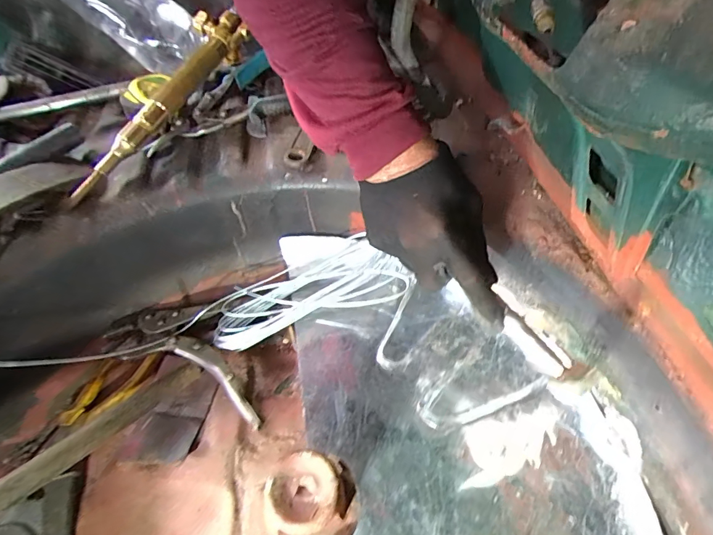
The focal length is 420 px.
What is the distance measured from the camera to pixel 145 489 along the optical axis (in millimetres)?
376

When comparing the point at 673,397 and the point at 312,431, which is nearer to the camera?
the point at 673,397

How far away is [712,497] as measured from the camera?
266 mm

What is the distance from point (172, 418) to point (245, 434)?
0.285ft

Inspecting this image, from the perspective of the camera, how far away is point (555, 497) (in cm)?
34.2

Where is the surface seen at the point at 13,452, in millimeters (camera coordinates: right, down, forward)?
(-335, 180, 407)

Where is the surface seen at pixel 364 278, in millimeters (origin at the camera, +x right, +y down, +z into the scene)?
(9, 13, 464)

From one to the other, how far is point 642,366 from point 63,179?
577 mm

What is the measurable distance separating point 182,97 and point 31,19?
0.223 metres

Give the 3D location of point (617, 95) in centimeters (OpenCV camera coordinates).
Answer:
(8.7, -5.7, 13.9)

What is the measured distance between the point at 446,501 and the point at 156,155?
470 millimetres

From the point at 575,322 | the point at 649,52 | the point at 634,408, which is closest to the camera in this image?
the point at 649,52

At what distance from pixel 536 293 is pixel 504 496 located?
0.588 feet

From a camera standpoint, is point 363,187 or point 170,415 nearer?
point 363,187

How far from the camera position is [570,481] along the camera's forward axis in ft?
1.140

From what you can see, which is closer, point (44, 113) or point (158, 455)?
point (158, 455)

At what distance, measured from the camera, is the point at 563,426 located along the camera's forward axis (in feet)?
1.234

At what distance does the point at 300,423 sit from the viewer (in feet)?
1.291

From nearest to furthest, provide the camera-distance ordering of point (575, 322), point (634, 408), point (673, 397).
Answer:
1. point (673, 397)
2. point (634, 408)
3. point (575, 322)

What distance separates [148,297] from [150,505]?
0.751ft

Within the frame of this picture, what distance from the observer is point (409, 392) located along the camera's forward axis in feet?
1.321

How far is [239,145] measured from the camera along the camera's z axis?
0.493 meters

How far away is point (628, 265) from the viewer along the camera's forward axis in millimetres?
275
